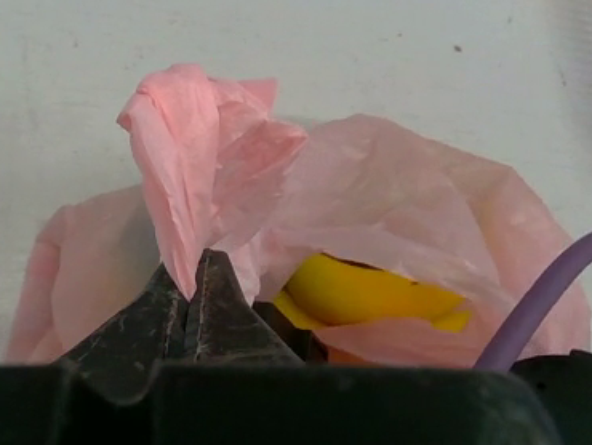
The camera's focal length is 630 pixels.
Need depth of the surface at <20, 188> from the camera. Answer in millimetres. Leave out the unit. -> 356
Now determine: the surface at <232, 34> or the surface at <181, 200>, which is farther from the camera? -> surface at <232, 34>
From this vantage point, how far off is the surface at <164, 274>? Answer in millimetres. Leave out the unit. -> 124
